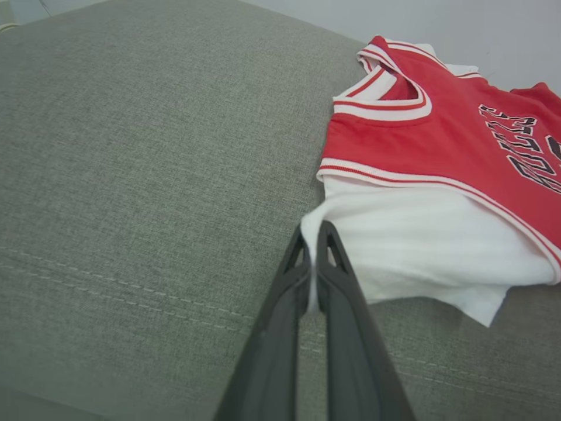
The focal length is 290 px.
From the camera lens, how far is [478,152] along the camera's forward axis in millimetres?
203

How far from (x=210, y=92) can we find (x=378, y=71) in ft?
0.54

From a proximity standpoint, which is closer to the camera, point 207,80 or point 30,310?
point 30,310

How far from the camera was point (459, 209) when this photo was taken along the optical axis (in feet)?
0.52

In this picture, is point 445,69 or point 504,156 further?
point 445,69

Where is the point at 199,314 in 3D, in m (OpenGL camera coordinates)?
(-0.040, -0.052, -0.140)

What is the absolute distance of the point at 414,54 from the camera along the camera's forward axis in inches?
12.59

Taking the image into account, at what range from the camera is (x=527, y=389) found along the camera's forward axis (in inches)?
5.09

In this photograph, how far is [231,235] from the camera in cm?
15.3

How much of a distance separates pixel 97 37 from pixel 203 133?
0.15m

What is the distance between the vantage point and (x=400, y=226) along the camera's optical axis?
0.15 meters

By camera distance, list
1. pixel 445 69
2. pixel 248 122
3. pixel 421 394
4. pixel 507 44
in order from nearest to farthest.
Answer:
pixel 421 394 → pixel 248 122 → pixel 445 69 → pixel 507 44

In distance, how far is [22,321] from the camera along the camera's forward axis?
143mm

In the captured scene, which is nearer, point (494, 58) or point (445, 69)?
point (445, 69)

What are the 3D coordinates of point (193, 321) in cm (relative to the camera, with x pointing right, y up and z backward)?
(-4.3, -5.5, -14.0)

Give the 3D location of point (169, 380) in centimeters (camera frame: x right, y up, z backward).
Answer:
(-5.7, -8.7, -14.2)

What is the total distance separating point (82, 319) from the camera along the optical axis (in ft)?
0.46

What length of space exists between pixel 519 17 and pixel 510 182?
0.54 m

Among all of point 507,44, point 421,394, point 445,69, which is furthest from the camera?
point 507,44

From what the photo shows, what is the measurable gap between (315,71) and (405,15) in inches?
16.77

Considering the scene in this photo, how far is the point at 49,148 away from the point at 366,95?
0.22m

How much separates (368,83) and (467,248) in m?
0.17

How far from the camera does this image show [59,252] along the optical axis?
14.2 cm
